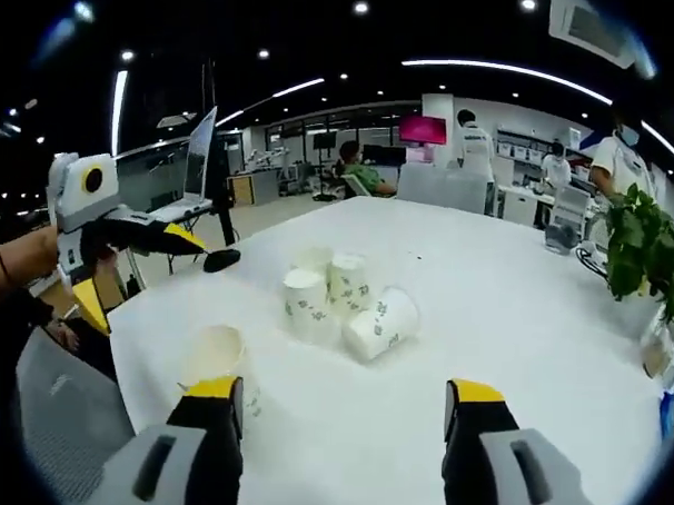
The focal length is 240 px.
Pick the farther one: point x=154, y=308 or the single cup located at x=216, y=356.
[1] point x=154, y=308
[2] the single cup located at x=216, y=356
[1] point x=154, y=308
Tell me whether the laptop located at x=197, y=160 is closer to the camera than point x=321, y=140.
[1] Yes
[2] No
[1] Yes
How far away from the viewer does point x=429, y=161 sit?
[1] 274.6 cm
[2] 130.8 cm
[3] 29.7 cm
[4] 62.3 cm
[1] 274.6 cm
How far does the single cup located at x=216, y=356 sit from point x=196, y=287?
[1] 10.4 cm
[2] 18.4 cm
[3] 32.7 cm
[3] 32.7 cm
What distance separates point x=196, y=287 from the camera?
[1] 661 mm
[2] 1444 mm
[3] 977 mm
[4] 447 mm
[4] 447 mm
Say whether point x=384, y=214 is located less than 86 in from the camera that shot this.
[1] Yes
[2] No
[1] Yes
